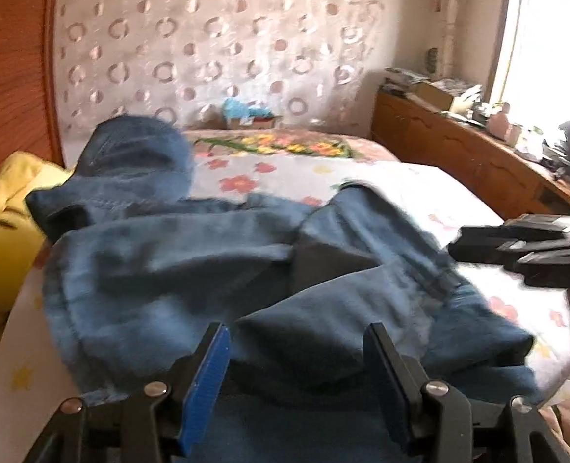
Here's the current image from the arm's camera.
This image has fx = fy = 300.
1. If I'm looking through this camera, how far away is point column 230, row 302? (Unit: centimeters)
18.6 cm
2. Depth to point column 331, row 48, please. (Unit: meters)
1.847 m
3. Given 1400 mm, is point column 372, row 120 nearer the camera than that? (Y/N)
N
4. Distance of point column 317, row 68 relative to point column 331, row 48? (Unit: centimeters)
18.9 cm
